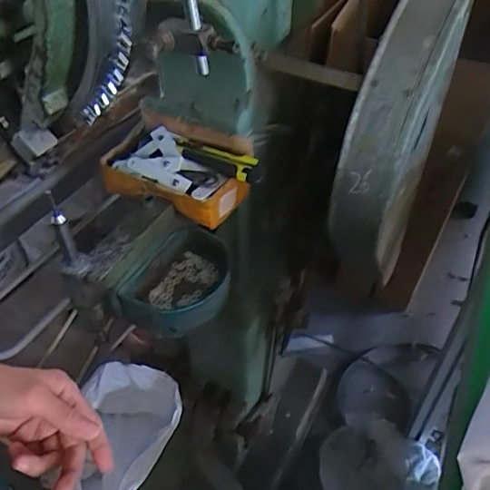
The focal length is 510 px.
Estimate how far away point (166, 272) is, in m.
0.64
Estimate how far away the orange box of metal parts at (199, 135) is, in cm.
68.8
